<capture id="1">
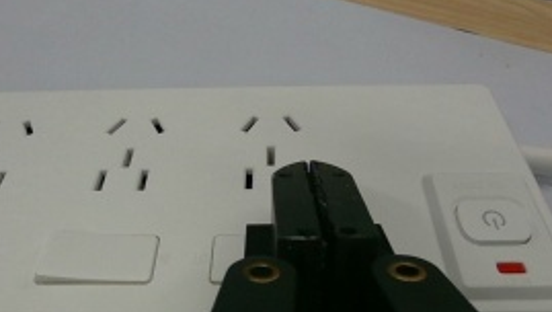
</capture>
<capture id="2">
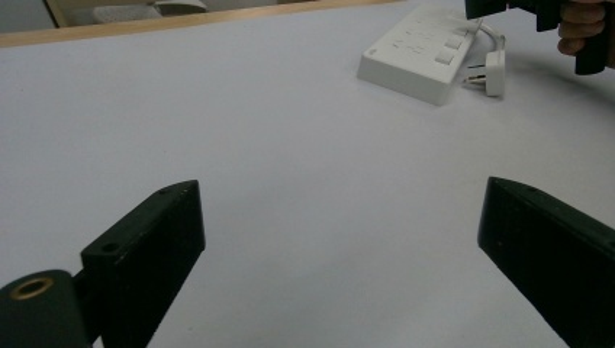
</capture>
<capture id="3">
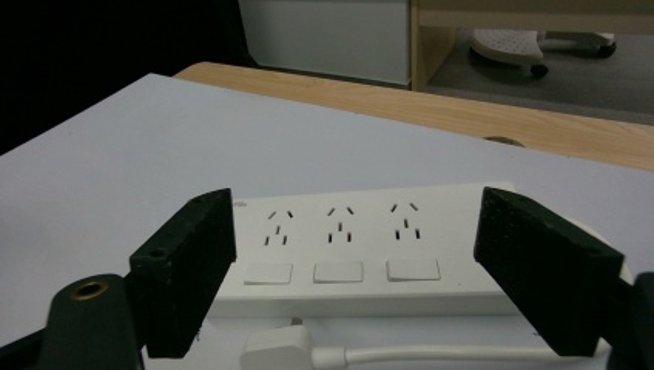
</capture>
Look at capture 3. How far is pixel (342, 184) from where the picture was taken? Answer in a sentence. Measured from the camera, pixel (342, 184) is 295 mm away.
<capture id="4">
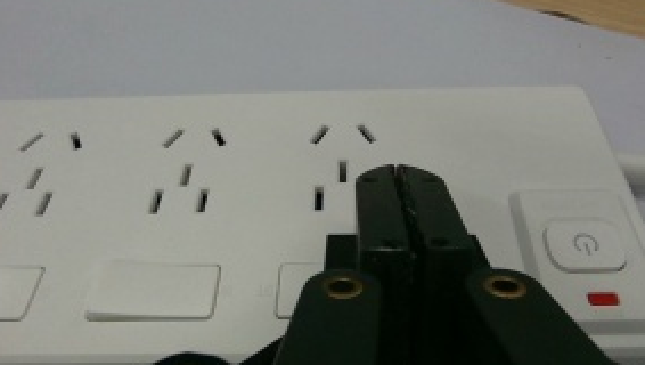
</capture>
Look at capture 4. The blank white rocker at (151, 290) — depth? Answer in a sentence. The depth at the blank white rocker at (151, 290) is 119 mm.
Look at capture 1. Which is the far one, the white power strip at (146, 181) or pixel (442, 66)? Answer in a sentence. Checking the white power strip at (146, 181) against pixel (442, 66), the farther from the camera turns out to be pixel (442, 66).
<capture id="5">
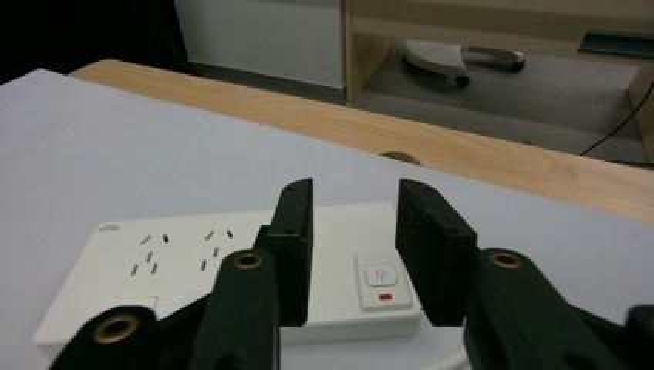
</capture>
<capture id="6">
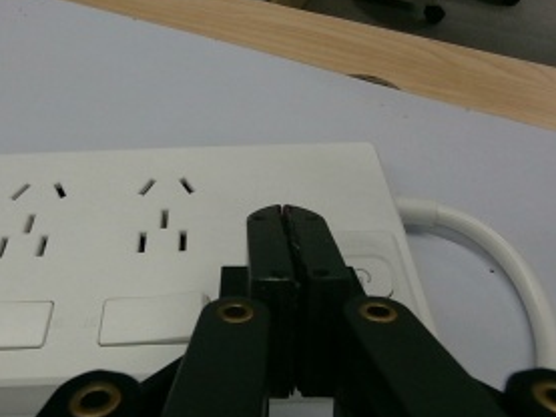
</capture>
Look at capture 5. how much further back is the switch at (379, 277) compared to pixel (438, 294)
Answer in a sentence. The switch at (379, 277) is more remote from the camera than pixel (438, 294) by 117 mm.
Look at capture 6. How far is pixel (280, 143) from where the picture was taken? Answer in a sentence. Along the camera's viewing axis, pixel (280, 143) is 202 mm out.
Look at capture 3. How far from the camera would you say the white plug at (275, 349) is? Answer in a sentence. The white plug at (275, 349) sits 163 mm from the camera.
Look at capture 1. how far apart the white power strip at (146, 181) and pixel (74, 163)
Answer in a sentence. A string stretched from the white power strip at (146, 181) to pixel (74, 163) would measure 25 mm.
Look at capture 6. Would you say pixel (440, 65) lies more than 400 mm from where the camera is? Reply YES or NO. NO
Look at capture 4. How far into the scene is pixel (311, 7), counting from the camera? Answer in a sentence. The photo places pixel (311, 7) at a depth of 233 mm.
